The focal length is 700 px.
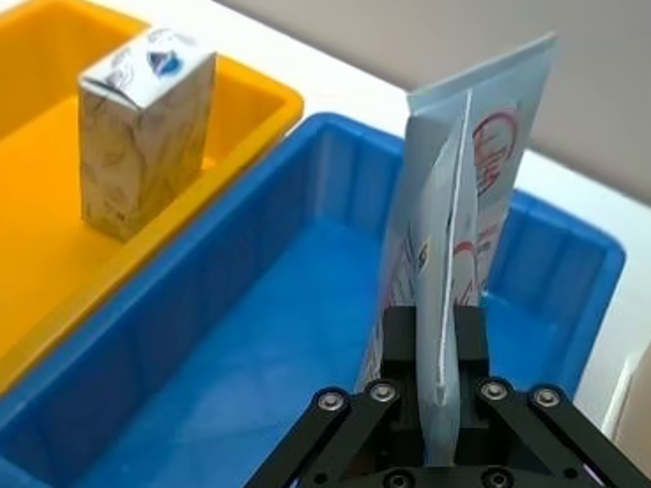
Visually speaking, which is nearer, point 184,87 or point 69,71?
point 184,87

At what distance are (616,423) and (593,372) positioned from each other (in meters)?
0.034

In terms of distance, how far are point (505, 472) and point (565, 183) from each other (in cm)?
37.7

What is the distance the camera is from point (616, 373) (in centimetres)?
36.5

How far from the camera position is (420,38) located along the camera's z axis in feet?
1.568

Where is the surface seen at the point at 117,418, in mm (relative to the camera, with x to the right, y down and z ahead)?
(-86, 73, 303)

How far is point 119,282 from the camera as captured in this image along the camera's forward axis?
285 mm

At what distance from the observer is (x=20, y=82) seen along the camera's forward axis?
1.368 feet

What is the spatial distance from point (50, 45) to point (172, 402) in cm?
23.1

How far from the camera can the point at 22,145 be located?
42.3cm

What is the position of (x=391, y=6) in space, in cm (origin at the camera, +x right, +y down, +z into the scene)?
(4.6, -16.3, 47.4)

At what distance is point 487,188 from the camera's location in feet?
0.855

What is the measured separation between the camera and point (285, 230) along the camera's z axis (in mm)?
385

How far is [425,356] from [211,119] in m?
0.291

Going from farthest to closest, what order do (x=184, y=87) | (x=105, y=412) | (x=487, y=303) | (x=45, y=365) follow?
(x=487, y=303) → (x=184, y=87) → (x=105, y=412) → (x=45, y=365)

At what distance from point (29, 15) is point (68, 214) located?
11.6cm

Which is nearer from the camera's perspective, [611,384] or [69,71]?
[611,384]

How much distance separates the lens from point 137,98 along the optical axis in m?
0.310

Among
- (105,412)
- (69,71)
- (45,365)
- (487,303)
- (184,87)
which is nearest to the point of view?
(45,365)

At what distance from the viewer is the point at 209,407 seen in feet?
1.067

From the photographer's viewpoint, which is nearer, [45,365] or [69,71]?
[45,365]

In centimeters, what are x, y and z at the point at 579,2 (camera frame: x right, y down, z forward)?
(14.8, -14.1, 39.0)

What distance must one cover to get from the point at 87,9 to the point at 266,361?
23.1 centimetres
